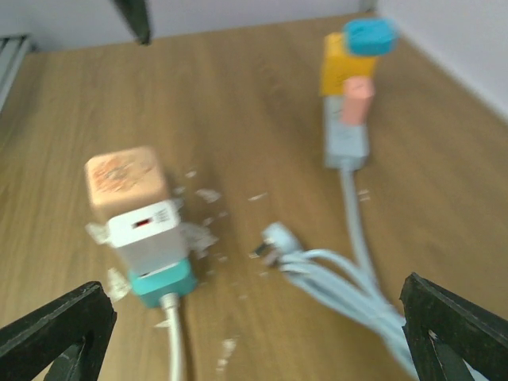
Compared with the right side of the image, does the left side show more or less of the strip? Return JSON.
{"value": "less"}
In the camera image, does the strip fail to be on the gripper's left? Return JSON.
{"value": "yes"}
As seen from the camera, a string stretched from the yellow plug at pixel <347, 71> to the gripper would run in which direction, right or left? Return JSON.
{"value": "left"}
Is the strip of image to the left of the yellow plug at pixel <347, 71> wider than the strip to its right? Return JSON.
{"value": "yes"}
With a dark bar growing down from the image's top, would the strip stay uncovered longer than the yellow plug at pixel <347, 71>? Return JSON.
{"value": "yes"}
